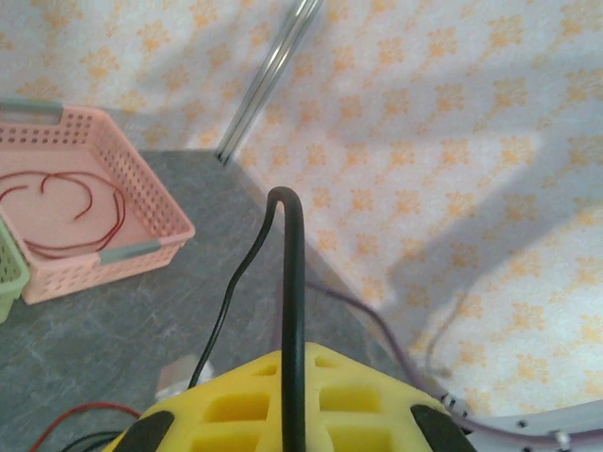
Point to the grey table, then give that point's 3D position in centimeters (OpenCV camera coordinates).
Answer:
(114, 340), at (-21.9, 13.6, 44.1)

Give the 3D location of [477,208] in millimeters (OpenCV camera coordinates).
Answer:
(313, -32, 641)

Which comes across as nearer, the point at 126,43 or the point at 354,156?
the point at 126,43

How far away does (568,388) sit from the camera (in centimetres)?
60.9

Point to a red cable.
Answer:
(121,215)

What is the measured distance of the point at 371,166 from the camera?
2.413 ft

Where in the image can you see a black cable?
[293,301]

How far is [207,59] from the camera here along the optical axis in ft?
2.280

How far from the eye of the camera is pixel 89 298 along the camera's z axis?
1.509 feet

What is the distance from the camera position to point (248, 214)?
2.575 feet

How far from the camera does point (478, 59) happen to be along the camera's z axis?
0.602 meters

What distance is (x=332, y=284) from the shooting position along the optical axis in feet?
2.538

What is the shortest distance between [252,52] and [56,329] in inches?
24.09

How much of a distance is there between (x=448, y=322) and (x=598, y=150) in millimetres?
370

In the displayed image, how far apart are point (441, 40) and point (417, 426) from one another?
2.314 feet

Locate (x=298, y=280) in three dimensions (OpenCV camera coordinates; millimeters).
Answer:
(0, 10, 72)

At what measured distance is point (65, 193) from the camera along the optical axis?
0.550 metres

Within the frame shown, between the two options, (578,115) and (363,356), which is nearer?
(578,115)

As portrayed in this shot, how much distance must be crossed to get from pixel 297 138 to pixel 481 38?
0.390 metres

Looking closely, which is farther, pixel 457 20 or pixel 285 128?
pixel 285 128
